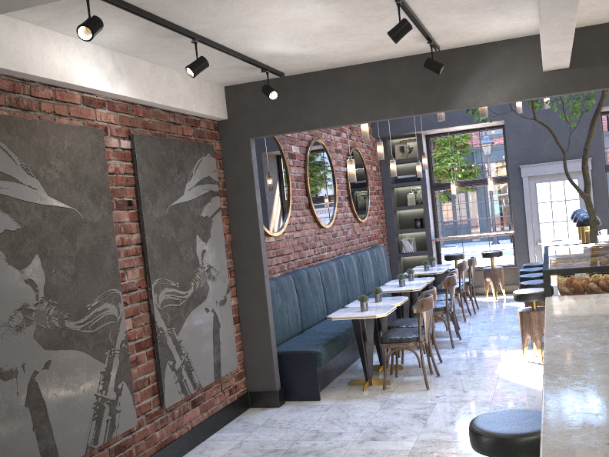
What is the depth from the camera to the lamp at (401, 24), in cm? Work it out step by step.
Edge pixels: (399, 0), (395, 43)
True size across the view ≈ 26.2 cm
Size in the image = √((399 - 395)² + (43 - 0)²) = 43 px
Focal length ≈ 680 px
Depth = focal length × true size / size in the image = 680 × 26.2 / 43 = 414.3 cm
